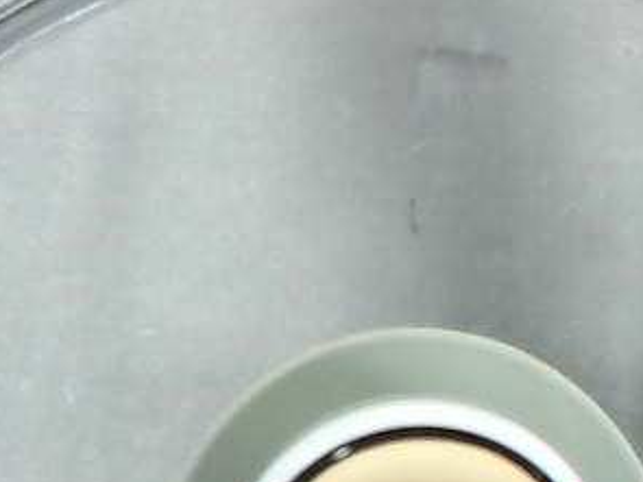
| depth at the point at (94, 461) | 40.0cm |
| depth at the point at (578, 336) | 39.9cm |
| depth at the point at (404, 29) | 44.8cm |
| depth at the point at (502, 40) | 44.3cm |
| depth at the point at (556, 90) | 43.3cm |
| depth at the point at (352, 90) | 44.1cm |
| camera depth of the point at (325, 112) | 43.8cm |
